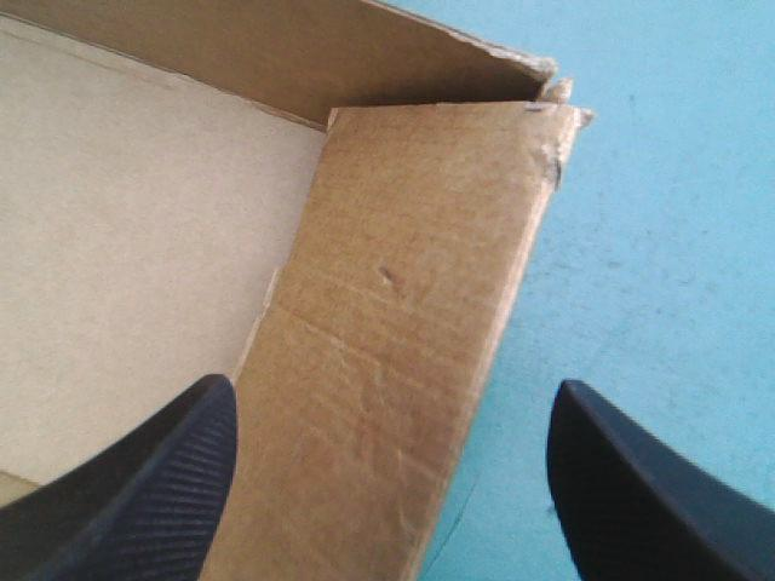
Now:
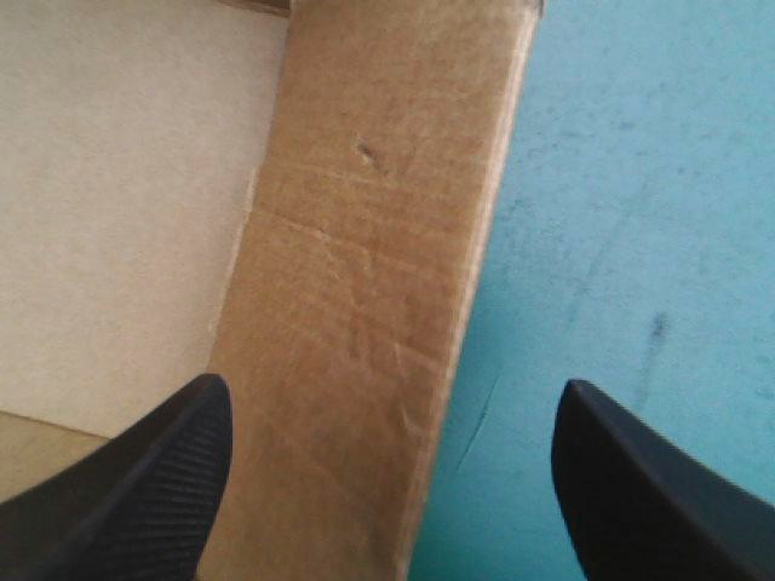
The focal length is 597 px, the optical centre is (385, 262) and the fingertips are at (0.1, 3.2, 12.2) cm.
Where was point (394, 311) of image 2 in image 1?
[400, 422]
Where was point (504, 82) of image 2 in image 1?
[518, 240]
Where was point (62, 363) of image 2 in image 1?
[57, 427]
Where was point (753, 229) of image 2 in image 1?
[721, 373]
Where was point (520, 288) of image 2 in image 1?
[503, 402]
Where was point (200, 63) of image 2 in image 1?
[229, 159]
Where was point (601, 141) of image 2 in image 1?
[589, 275]
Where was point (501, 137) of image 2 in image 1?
[512, 286]
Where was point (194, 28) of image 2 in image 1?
[227, 127]
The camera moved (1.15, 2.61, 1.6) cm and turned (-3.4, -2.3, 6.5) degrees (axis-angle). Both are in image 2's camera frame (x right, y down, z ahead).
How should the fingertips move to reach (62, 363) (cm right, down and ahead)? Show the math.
Match in image 1: (57, 427)
Lens distortion: small
Without the rotation = (57, 427) rotated by (3.4, 2.3, -6.5) degrees = (110, 420)
Parallax in y = 420 − 363 = 57 px
Pixels from centre = 420 − 262 = 158 px
Depth = (focal length × move down − pixels from centre × move ahead) ÷ parallax = (597 × 2.61 − 158 × 1.6) ÷ 57 = (1558.17 − 252.8) ÷ 57 = 1305.37 ÷ 57 = 22.9 cm
Right of the camera = (x − centre x) × depth ÷ focal length = (62 − 385) × 22.9 ÷ 597 = -12.4 cm
Down from the camera = (y − centre y) × depth ÷ focal length = (363 − 262) × 22.9 ÷ 597 = 3.9 cm
Offset = (right, down, depth) − fingertips = (-12.4, 3.9, 22.9) − (0.1, 3.2, 12.2) = (-12.5, 0.7, 10.7) cm
Would closing now pinch that exact spot? no
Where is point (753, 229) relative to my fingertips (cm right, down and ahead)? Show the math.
Match in image 1: (721, 373)
Lens distortion: small
Without the rotation = (721, 373) rotated by (3.4, 2.3, -6.5) degrees = (759, 298)
Parallax in y = 298 − 229 = 69 px
Pixels from centre = 298 − 262 = 36 px
Depth = (focal length × move down − pixels from centre × move ahead) ÷ parallax = (597 × 2.61 − 36 × 1.6) ÷ 69 = (1558.17 − 57.6) ÷ 69 = 1500.57 ÷ 69 = 21.7 cm
Right of the camera ≈ 13.2 cm
Down from the camera ≈ -1.2 cm
Offset = (right, down, depth) − fingertips = (13.2, -1.2, 21.7) − (0.1, 3.2, 12.2) = (13.1, -4.4, 9.5) cm
Would closing now pinch that exact spot? no
